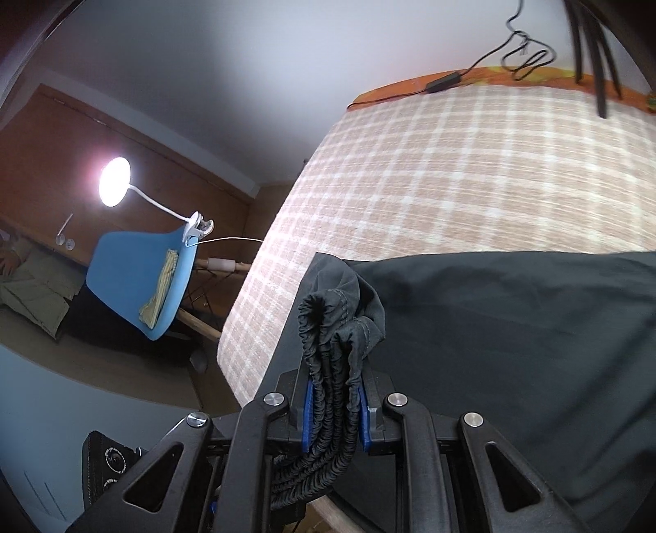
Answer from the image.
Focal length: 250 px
Am I right that the power adapter @ 443,80 is closer to the camera than the spot at pixel 163,250, or not? Return a boolean. True
Pick the nearer of the spot at pixel 429,247 and the pants @ 513,349. The pants @ 513,349
From this vantage point, how far off is the spot at pixel 160,212? No need to be exact. Approx. 113 centimeters
